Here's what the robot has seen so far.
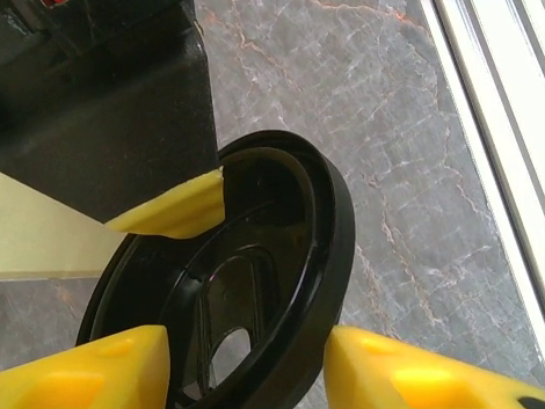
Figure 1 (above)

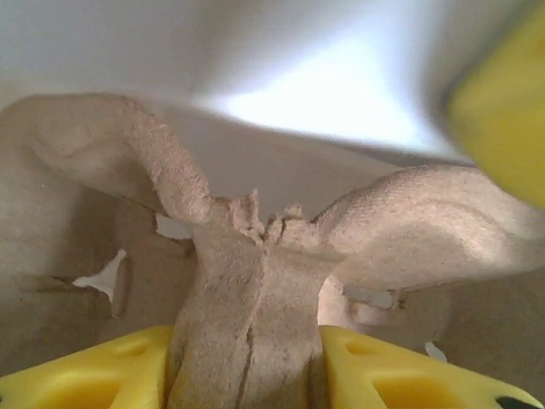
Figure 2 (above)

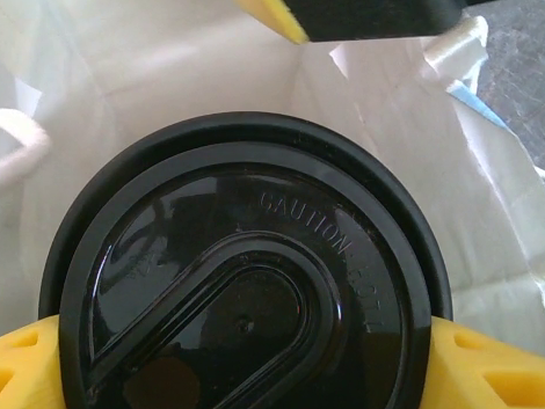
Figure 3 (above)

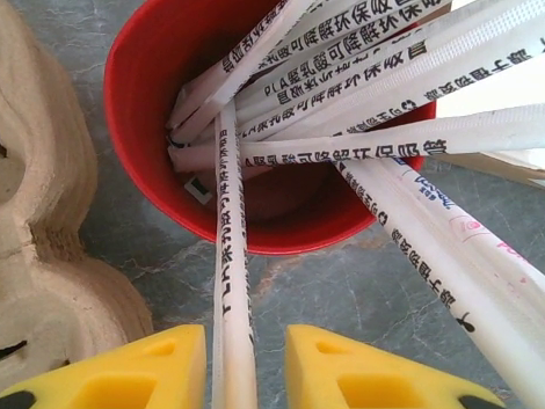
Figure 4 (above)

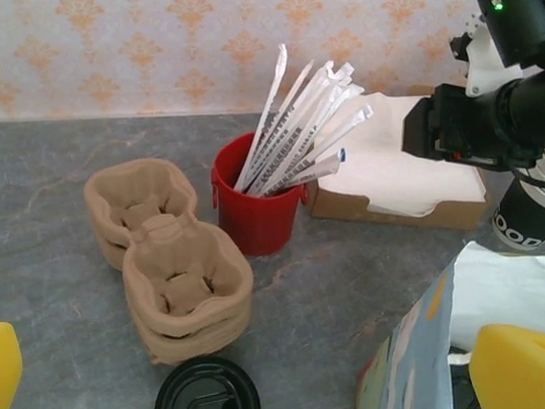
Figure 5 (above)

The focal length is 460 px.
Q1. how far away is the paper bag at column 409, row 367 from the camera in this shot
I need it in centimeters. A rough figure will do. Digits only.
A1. 28

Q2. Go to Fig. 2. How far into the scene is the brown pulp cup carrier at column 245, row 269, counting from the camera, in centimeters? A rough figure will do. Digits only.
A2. 8

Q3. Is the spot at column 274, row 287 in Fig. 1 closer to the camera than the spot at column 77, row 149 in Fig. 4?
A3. Yes

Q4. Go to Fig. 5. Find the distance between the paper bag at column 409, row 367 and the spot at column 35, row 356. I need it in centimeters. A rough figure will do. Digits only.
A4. 37

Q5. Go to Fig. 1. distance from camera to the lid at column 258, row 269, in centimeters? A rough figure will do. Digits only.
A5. 14

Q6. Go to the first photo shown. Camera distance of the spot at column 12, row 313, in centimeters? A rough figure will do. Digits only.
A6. 42

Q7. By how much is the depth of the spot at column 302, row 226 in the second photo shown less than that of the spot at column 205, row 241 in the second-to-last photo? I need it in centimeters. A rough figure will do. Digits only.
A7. 17

